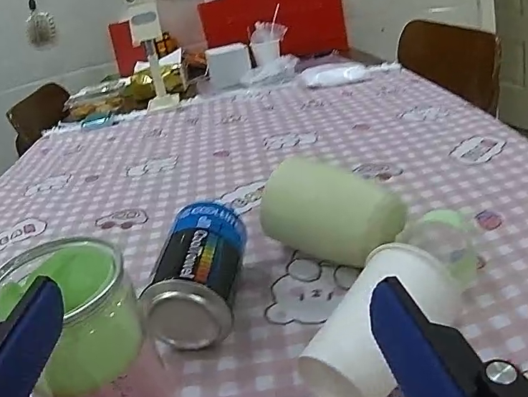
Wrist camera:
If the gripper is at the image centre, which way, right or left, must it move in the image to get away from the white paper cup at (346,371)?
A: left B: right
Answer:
A
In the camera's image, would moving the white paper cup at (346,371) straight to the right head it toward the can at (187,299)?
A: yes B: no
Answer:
B
